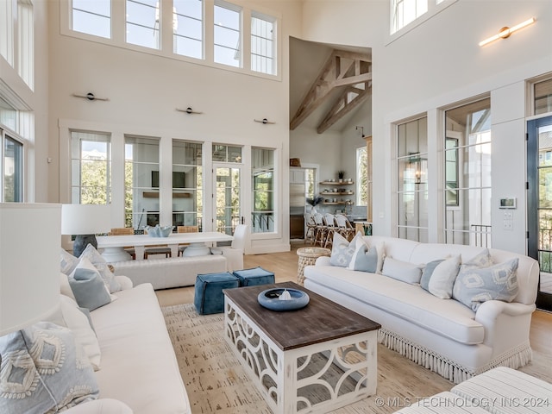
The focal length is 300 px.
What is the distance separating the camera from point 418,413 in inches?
46.5

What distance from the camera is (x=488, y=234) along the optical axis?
12.8 ft

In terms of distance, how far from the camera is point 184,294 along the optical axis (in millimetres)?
4012

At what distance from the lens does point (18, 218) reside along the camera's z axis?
1.98 feet

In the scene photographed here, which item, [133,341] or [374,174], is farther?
[374,174]

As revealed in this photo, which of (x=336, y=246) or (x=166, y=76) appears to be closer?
(x=336, y=246)

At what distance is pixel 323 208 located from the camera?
414 inches

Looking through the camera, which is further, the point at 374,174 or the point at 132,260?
the point at 374,174

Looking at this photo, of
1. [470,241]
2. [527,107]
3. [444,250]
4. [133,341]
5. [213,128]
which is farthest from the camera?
[213,128]

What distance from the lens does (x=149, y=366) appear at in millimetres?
1470

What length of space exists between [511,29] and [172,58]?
582cm

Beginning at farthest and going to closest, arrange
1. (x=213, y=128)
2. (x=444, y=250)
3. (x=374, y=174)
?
1. (x=213, y=128)
2. (x=374, y=174)
3. (x=444, y=250)

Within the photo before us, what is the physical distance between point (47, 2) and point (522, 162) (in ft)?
25.6

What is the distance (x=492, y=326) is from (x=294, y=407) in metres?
1.39

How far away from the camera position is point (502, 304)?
6.58 feet

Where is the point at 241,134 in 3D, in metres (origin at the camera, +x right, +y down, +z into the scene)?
(-0.80, -1.72, 7.11)

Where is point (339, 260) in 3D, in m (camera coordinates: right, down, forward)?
(0.76, 0.64, 3.62)

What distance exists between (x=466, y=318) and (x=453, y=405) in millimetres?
972

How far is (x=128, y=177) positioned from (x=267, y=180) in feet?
10.3

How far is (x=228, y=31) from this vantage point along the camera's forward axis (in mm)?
7066

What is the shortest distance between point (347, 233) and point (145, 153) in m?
5.10

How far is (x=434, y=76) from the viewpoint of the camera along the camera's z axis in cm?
446

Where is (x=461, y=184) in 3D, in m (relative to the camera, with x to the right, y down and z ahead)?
(2.62, -0.32, 4.25)
